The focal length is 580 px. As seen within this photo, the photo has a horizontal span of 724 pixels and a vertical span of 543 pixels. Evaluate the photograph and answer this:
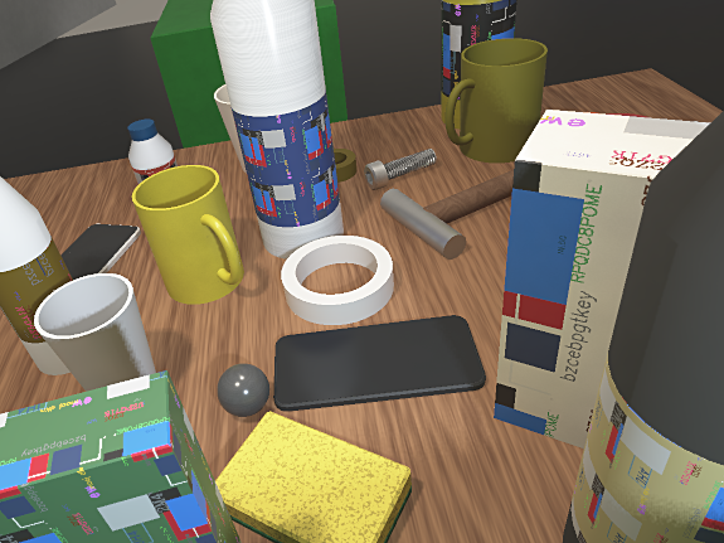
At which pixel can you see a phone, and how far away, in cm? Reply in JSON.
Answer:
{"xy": [375, 363], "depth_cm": 46.0}

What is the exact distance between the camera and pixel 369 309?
20.07 inches

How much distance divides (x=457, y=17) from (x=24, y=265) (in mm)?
548

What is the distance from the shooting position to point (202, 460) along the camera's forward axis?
267mm

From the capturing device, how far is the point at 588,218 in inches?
11.69

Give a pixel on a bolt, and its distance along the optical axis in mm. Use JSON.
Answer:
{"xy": [397, 169], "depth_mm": 678}

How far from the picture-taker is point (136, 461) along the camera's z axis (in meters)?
0.208

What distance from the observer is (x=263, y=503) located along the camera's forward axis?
0.354 metres

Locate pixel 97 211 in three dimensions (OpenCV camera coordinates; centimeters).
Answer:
(-33.5, -7.6, 70.9)

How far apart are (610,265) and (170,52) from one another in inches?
66.71

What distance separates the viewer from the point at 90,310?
0.440m

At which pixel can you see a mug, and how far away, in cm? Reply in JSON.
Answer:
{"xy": [497, 98], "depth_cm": 65.7}

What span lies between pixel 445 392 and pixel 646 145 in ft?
0.727

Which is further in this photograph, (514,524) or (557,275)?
(514,524)

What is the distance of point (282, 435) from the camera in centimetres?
39.3

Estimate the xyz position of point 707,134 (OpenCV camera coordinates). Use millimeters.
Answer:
(106, -43, 192)

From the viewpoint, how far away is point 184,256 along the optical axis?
20.17 inches

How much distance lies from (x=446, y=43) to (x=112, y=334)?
54.7cm
